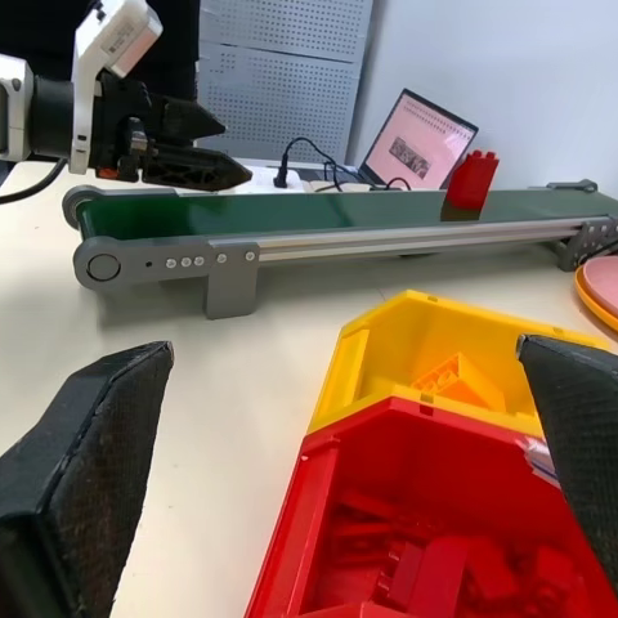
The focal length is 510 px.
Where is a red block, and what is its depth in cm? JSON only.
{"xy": [438, 586], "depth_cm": 21.8}
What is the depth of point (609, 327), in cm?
51.7
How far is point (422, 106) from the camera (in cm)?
122.6
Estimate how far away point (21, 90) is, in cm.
28.8
